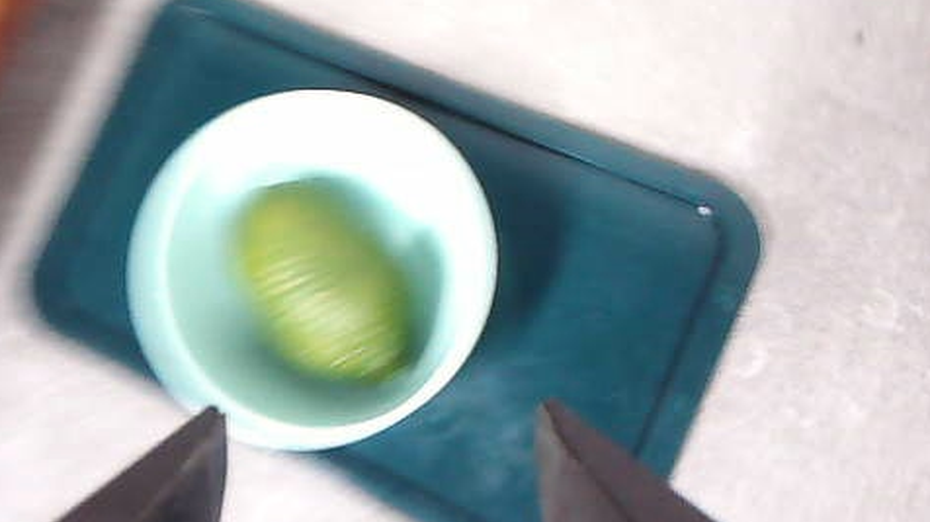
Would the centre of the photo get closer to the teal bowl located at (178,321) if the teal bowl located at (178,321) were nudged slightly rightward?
Yes

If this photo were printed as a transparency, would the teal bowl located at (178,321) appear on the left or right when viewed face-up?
Left

